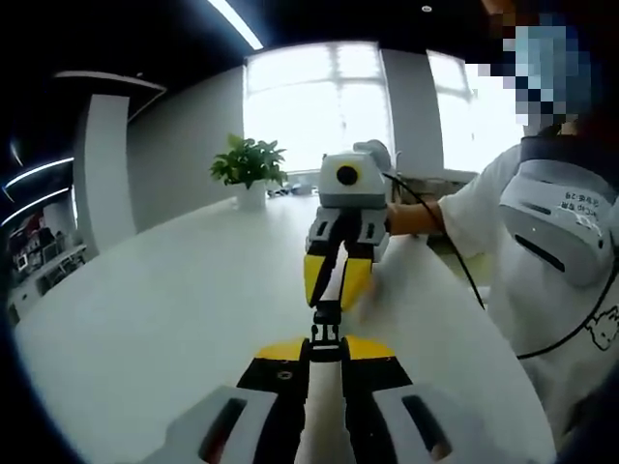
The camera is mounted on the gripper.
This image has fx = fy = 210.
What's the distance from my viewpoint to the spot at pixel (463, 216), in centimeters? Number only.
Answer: 29.8
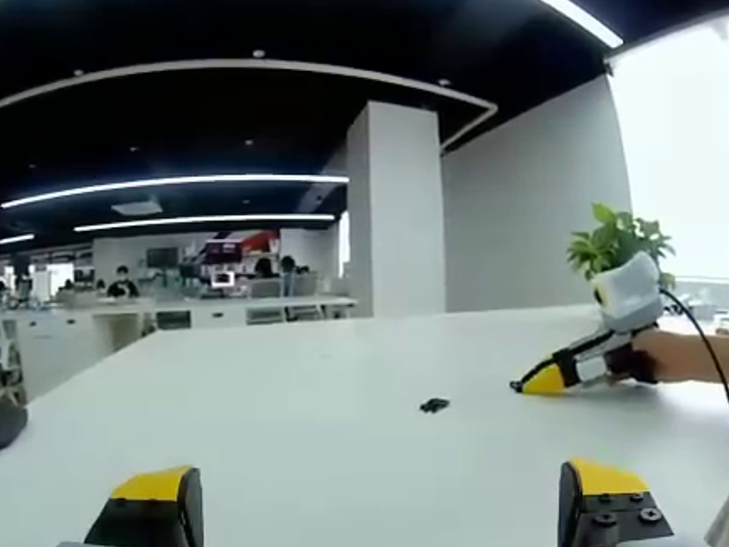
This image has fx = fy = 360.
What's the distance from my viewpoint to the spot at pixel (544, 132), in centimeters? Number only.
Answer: 280.7
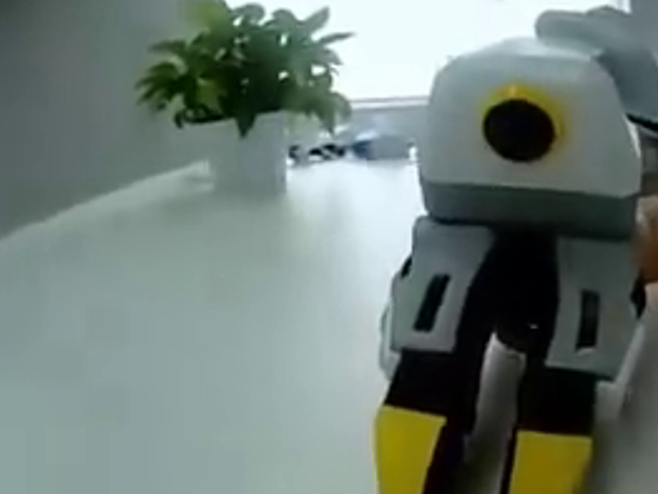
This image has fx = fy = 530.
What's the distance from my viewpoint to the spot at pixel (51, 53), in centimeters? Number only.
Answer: 251.3
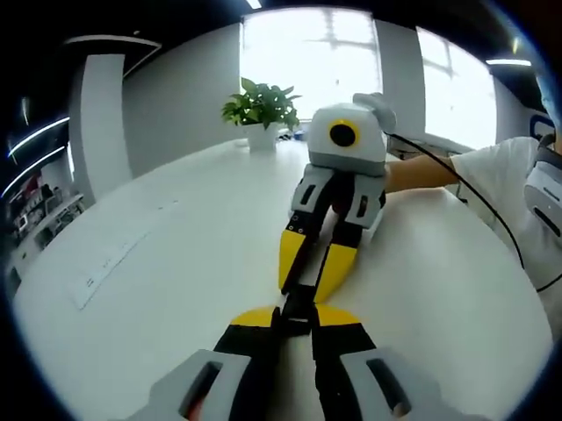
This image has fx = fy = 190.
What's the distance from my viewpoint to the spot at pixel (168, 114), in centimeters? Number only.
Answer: 200.7
